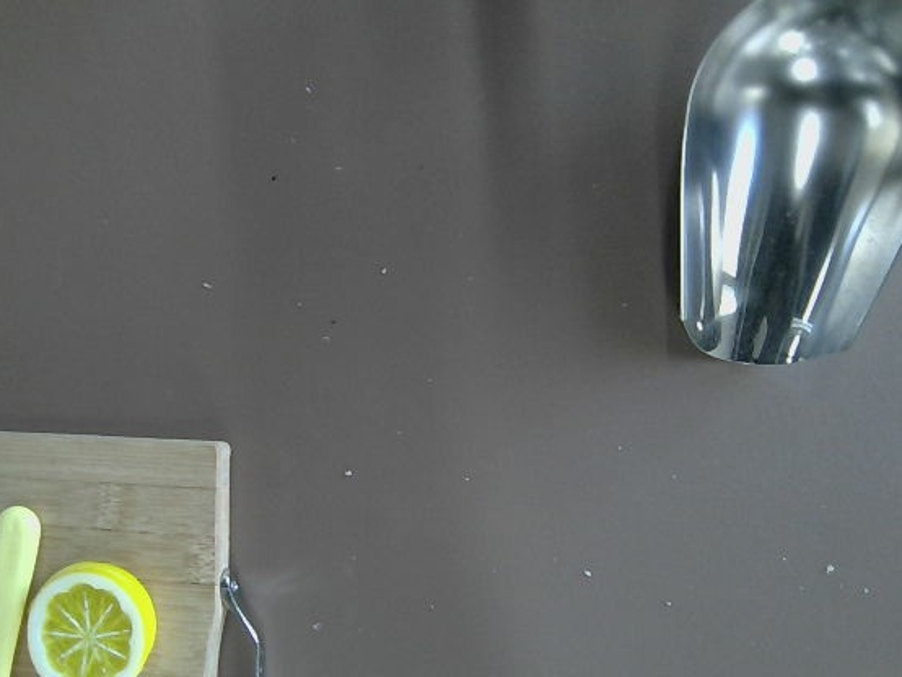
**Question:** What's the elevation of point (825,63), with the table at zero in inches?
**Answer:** 1.1 inches.

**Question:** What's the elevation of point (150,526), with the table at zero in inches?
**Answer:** 0.6 inches.

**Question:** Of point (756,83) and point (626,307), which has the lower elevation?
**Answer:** Point (626,307).

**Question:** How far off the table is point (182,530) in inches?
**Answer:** 0.6 inches.

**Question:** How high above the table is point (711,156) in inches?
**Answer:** 1.0 inches.

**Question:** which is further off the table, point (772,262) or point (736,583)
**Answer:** Point (772,262).

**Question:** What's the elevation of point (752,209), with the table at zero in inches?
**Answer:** 0.9 inches.

